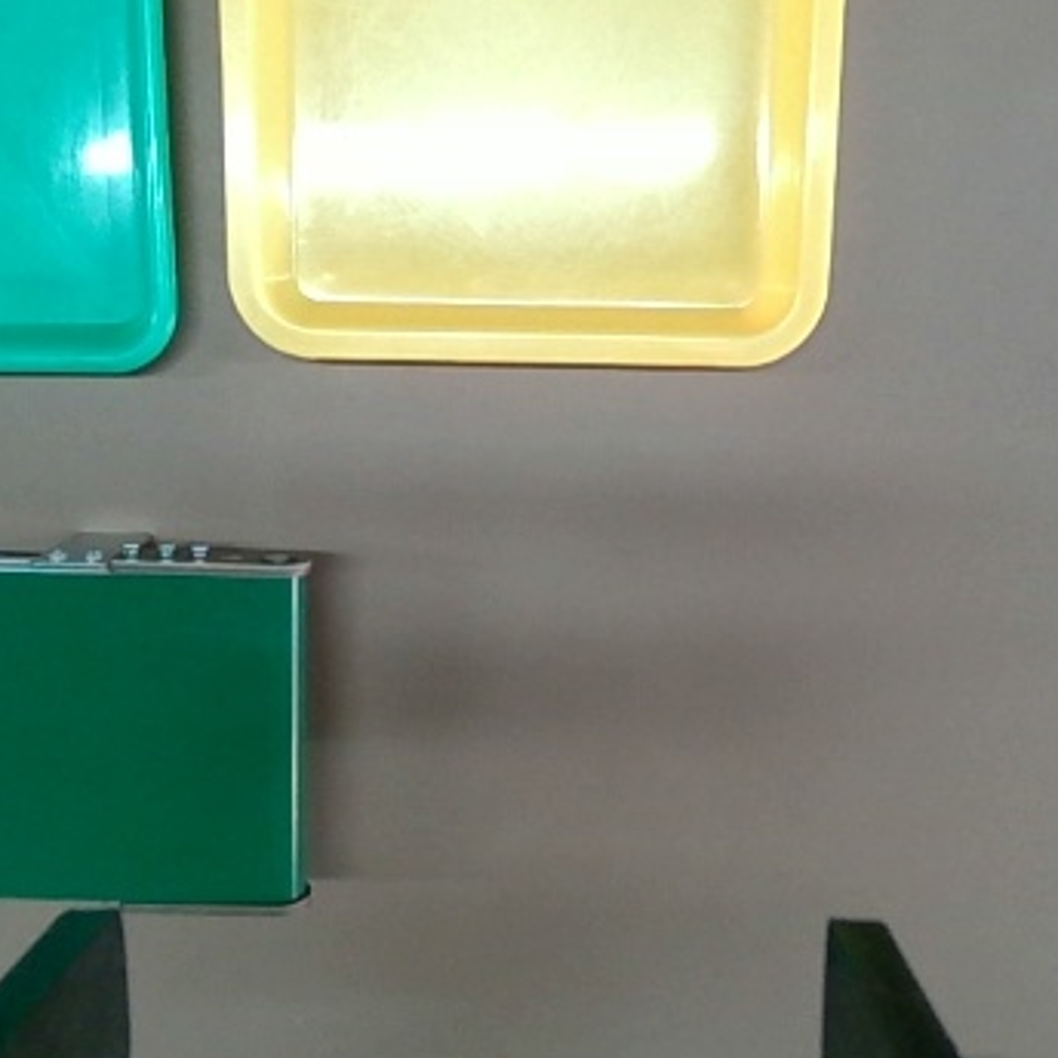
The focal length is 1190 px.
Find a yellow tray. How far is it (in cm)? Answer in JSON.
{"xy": [533, 4], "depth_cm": 52.7}
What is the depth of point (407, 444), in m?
0.558
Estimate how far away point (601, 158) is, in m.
0.540
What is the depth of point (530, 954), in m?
0.605
